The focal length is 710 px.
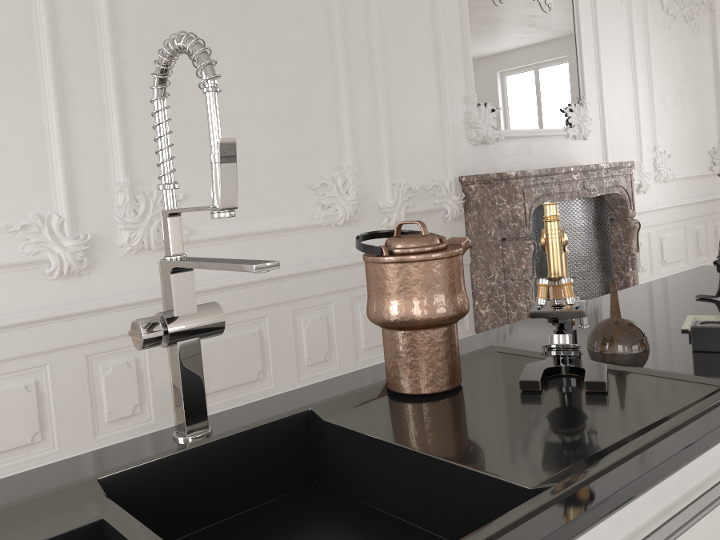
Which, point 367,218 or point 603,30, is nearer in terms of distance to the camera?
point 367,218

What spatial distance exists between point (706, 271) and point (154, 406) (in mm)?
2562

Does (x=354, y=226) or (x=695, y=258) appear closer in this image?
(x=354, y=226)

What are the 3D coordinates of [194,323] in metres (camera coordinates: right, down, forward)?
(-0.24, 0.08, 1.04)

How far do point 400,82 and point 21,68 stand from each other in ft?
7.63

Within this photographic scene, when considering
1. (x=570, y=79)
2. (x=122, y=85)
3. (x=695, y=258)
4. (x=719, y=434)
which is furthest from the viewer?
(x=695, y=258)

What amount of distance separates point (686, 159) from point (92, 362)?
238 inches

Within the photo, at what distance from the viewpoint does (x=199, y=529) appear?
1.02 meters

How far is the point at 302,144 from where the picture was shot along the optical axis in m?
4.05

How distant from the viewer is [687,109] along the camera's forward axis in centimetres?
706

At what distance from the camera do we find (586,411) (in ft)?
3.40

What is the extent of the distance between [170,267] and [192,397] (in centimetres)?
19

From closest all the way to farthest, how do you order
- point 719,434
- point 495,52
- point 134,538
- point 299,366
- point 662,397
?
point 134,538, point 719,434, point 662,397, point 299,366, point 495,52

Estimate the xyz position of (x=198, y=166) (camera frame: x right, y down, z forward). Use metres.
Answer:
(-0.84, -0.54, 3.63)

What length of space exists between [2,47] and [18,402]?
155cm

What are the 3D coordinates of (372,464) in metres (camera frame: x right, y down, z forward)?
(0.02, 0.28, 1.03)

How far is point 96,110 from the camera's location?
3.28 m

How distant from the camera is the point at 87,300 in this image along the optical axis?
3.30 m

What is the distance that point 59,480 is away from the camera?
0.94m

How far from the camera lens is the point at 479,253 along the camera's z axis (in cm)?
491

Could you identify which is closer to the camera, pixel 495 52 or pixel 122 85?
pixel 122 85

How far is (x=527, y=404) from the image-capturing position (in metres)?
1.09

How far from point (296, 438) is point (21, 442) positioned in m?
2.48
